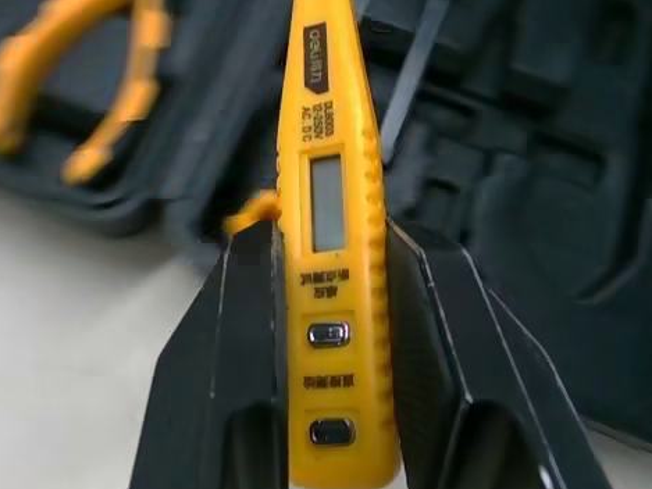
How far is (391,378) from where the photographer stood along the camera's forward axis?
0.258ft

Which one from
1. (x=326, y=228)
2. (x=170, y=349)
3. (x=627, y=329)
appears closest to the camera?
(x=170, y=349)

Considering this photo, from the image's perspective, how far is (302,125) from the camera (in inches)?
3.74

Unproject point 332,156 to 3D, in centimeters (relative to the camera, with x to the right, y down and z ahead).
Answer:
(0.1, -1.5, 9.1)

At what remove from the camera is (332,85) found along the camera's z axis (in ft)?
0.32

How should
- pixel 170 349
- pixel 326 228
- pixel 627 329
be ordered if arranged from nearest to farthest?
pixel 170 349, pixel 326 228, pixel 627 329

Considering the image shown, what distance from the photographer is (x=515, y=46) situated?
0.21 meters

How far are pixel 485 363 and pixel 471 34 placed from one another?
7.03 inches

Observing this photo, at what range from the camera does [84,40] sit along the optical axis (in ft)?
0.66

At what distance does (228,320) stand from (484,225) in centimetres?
13.5

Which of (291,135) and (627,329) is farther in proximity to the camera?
(627,329)

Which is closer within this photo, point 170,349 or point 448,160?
point 170,349

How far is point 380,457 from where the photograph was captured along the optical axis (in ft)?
0.25

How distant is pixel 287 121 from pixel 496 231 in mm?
108

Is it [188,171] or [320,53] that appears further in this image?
[188,171]

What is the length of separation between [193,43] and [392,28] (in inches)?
2.86

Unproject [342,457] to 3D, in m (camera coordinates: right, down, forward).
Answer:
(0.002, 0.030, 0.077)

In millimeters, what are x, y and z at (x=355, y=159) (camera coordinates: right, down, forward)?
(5, -14, 90)

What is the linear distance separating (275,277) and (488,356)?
0.03 metres

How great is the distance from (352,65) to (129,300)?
4.67 inches

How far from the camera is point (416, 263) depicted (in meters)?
0.07

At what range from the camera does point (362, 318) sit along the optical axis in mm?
81

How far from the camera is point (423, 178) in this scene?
0.18 metres
